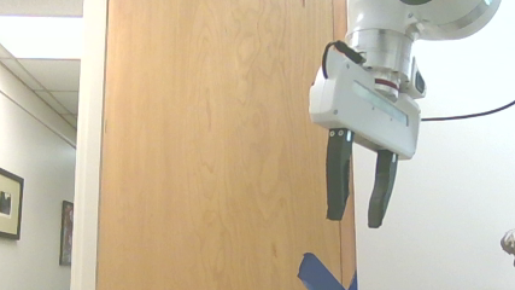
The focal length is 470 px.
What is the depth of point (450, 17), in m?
0.516
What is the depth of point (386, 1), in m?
0.555
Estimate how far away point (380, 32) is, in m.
0.550
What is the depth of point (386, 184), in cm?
60.3
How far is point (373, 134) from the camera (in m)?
0.566
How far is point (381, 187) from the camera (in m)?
0.605
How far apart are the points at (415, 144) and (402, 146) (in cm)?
3.4
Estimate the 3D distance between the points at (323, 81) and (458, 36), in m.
0.182
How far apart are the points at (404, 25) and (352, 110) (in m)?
0.127
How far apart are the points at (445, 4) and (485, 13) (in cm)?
6.9
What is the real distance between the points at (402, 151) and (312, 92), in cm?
17.1
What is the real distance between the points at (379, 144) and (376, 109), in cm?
6.5
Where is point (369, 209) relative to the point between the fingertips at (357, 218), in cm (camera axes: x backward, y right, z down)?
-3.6, 2.3, -1.1
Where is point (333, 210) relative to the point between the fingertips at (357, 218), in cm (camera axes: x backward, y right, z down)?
3.2, -3.4, -0.8
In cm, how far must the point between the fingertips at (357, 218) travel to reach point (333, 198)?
5.2
